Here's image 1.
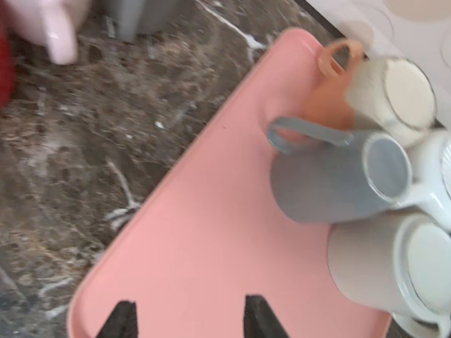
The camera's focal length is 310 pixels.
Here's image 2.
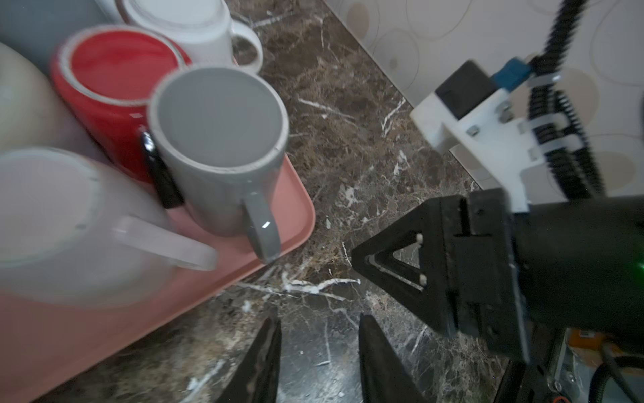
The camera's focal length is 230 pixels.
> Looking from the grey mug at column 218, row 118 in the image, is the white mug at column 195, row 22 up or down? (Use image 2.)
up
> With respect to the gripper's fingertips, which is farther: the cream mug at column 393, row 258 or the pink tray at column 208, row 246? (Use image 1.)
the cream mug
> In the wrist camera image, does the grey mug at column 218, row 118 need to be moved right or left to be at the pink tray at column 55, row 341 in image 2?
left
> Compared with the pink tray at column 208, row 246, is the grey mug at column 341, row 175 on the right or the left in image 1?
right
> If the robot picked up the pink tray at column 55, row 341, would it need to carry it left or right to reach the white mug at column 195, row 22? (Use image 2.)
right
